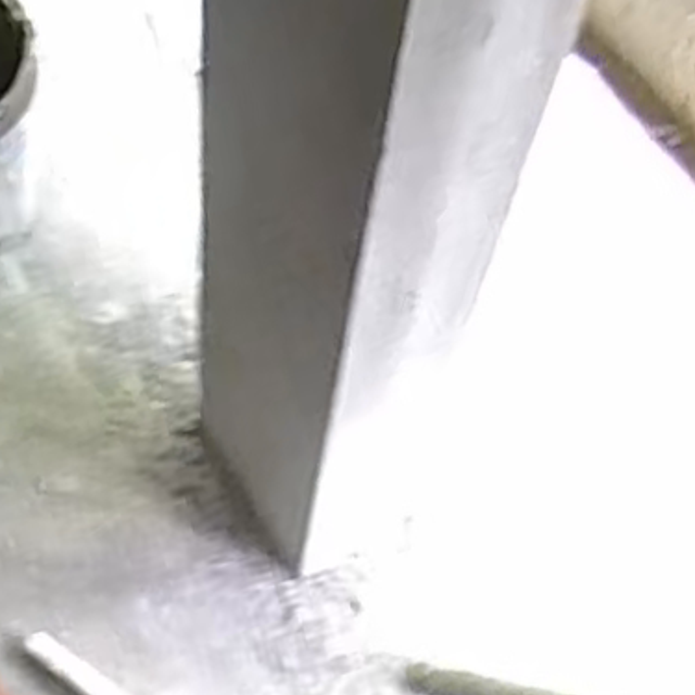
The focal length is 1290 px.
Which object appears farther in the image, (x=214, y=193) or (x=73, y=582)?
(x=73, y=582)

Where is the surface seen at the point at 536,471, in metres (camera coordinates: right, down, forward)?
(0.251, 0.164, 1.745)

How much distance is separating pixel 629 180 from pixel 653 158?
5.4 centimetres

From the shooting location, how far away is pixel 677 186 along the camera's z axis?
2.015 meters

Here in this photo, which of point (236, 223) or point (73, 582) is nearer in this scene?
point (236, 223)

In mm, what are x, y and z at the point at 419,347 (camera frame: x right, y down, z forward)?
(66, -1, 1207)

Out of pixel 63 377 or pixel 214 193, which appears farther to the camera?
pixel 63 377

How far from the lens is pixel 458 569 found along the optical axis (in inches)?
65.85

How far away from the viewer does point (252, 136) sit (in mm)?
1169

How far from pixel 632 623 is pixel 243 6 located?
3.266 ft

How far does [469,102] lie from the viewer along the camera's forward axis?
2.933ft

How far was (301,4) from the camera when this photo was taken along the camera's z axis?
1063 millimetres

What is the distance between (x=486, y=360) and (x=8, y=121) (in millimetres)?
712

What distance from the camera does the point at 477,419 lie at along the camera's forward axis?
5.698 feet

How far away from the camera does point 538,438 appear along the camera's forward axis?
1765mm

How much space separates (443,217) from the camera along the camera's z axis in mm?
1020

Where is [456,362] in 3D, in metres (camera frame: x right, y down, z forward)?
(0.146, 0.019, 1.754)

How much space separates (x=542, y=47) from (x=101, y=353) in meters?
1.066

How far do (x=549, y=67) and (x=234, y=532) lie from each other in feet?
2.980

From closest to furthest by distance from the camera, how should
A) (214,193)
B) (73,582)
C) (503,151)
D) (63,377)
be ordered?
(503,151)
(214,193)
(73,582)
(63,377)

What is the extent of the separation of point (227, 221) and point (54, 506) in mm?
594

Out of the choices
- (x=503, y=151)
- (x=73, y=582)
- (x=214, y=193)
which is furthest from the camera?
(x=73, y=582)

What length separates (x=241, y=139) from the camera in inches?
46.27
